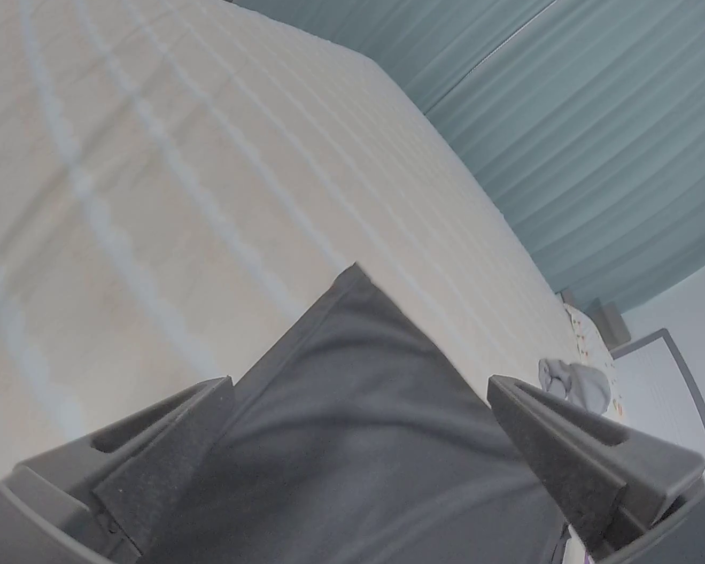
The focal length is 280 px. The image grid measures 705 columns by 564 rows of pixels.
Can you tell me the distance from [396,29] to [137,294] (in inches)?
65.19

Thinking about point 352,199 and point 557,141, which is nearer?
point 352,199

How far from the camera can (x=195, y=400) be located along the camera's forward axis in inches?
3.10

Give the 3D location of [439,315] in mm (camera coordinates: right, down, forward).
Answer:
(111, 44, 348)

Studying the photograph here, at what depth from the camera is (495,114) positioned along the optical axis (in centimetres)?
112.8

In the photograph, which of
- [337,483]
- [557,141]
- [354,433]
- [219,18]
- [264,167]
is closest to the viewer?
[337,483]

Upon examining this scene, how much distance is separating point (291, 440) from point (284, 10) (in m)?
2.111

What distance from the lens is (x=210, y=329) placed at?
0.166m

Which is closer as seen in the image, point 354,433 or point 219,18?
point 354,433

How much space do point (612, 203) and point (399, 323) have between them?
1.603 m

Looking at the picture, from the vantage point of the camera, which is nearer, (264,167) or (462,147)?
(264,167)

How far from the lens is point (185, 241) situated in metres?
0.176

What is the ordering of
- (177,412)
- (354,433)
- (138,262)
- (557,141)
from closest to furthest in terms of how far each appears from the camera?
(177,412) → (138,262) → (354,433) → (557,141)

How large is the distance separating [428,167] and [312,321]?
57.9 centimetres

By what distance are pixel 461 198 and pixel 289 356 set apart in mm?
674

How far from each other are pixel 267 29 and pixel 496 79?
1.162m

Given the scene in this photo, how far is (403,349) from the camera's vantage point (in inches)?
10.43

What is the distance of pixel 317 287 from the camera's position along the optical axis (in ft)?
0.786

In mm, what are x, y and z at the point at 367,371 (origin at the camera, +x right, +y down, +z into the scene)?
(12, 74, 228)

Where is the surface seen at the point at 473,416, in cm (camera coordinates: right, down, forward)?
(13.3, 15.3, 28.2)

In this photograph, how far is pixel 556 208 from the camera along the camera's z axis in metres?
1.231

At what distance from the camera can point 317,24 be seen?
3.978ft

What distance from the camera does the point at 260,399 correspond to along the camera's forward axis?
165mm
